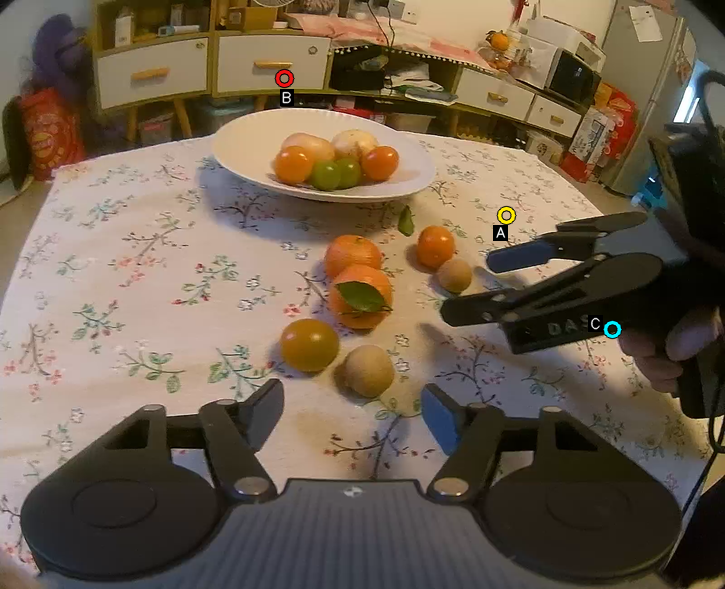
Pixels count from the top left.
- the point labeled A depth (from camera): 338 mm
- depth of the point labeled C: 115 mm
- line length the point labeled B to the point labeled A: 940 mm
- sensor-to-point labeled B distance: 894 mm
